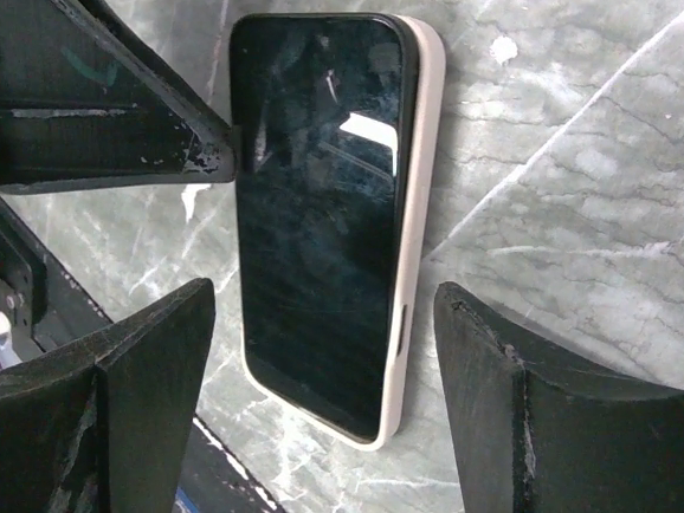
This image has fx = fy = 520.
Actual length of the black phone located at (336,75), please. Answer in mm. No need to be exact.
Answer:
~145 mm
